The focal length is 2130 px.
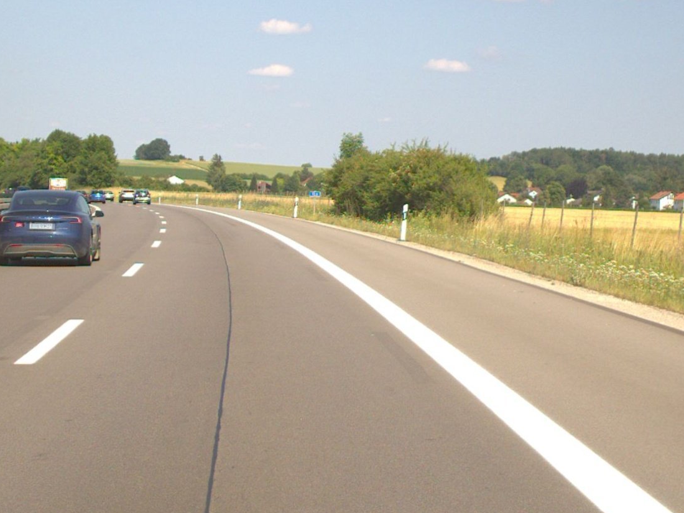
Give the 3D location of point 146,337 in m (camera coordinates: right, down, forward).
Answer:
(-1.92, 0.79, 20.83)

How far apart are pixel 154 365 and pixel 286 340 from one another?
2948 mm

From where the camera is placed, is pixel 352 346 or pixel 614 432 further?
pixel 352 346

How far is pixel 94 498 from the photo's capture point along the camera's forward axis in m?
10.3

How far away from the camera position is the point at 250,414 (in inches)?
554

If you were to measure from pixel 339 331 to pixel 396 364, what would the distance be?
4032mm

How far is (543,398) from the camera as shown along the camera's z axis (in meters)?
15.2

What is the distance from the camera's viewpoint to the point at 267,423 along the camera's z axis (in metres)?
13.6

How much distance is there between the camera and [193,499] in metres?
10.3

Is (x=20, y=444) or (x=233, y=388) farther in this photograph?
(x=233, y=388)

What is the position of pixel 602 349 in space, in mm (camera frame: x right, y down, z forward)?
(2387, 846, 19667)

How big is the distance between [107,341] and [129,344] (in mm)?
232

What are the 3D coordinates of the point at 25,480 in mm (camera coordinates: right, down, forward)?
(-1626, 1143, 10926)

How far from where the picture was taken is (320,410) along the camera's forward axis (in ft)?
47.1

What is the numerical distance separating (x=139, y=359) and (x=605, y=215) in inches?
1290

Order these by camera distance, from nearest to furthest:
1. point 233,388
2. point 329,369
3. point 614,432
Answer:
1. point 614,432
2. point 233,388
3. point 329,369

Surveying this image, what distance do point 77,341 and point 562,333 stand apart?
5.02m

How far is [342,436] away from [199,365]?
5.02 m

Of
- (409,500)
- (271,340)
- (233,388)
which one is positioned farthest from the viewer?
(271,340)

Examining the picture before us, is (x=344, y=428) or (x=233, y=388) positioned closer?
(x=344, y=428)

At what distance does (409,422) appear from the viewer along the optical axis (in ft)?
44.8

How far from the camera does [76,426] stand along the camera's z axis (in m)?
13.3

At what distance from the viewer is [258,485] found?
10.7 metres
